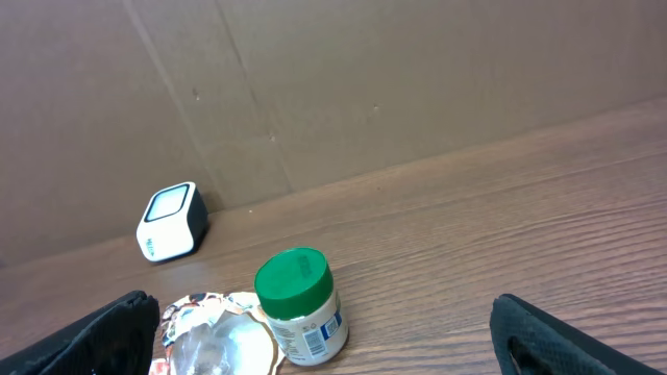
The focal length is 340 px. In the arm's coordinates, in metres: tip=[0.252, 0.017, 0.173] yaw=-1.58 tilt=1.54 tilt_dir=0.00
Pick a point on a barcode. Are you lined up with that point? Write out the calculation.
Barcode: at (316, 344)
Going straight down, the gripper lands: below the image
Gap right in the image ≈ -0.063 m
Gap up in the image ≈ 0.126 m
Image right, in the arm's axes = (cos(yaw), sin(yaw)) = (cos(-1.58), sin(-1.58)) = (-0.009, -1.000)
Image up, in the arm's axes = (-sin(yaw), cos(yaw)) = (1.000, -0.009)
Move = gap right × image right + gap up × image up = -0.063 × (-0.009, -1.000) + 0.126 × (1.000, -0.009) = (0.127, 0.062) m
Goal = tip + move = (0.252, 0.017) + (0.127, 0.062) = (0.379, 0.079) m
Length of the move = √(0.127² + 0.062²) = 0.141 m
Lined up (within 0.02 m)? 0.141 ≥ 0.02, so no
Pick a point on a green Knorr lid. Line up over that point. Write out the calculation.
Green Knorr lid: at (293, 277)
Going straight down, the gripper lands: below the image
Gap right in the image ≈ -0.067 m
Gap up in the image ≈ 0.151 m
Image right, in the arm's axes = (cos(yaw), sin(yaw)) = (cos(-1.58), sin(-1.58)) = (-0.009, -1.000)
Image up, in the arm's axes = (-sin(yaw), cos(yaw)) = (1.000, -0.009)
Move = gap right × image right + gap up × image up = -0.067 × (-0.009, -1.000) + 0.151 × (1.000, -0.009) = (0.152, 0.066) m
Goal = tip + move = (0.252, 0.017) + (0.152, 0.066) = (0.404, 0.083) m
Length of the move = √(0.152² + 0.066²) = 0.166 m
Lined up before the move (within 0.02 m)? 0.166 ≥ 0.02, so no
